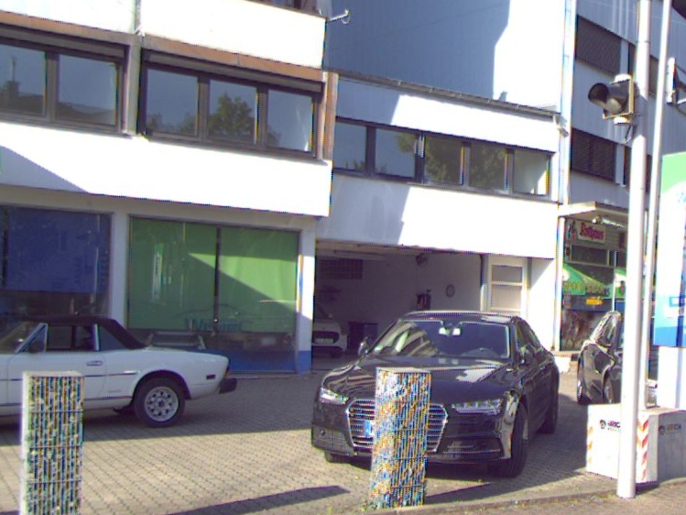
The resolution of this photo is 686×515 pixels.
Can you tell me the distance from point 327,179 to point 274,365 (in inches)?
151

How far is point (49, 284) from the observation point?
653 inches

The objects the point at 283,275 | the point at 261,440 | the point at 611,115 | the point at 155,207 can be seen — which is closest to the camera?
the point at 611,115

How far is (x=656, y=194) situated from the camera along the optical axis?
29.5 ft

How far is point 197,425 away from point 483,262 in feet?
39.2

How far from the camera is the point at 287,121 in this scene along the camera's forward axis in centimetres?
1928

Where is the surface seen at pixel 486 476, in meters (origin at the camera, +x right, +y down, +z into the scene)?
(1.26, 1.84, 7.69)

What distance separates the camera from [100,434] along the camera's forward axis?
9.79m

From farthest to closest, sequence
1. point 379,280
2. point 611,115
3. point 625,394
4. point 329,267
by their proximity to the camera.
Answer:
point 329,267 → point 379,280 → point 625,394 → point 611,115

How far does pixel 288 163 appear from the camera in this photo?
57.9ft

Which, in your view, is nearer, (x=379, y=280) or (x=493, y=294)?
(x=493, y=294)

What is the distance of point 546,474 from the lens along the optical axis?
305 inches

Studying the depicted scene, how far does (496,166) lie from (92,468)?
16.5m

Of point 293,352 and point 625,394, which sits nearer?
point 625,394

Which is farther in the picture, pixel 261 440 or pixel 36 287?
pixel 36 287

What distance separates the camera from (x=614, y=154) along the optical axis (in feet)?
76.0

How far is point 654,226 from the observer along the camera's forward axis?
902 cm

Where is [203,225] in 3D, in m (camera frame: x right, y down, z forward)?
(-2.60, -0.55, 17.80)

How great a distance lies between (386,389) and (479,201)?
47.4 ft

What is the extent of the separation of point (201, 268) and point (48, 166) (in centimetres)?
329

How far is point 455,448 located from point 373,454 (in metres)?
1.21

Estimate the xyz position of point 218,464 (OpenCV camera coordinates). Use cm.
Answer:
(-108, 176, 808)

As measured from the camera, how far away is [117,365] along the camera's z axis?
10.7 metres
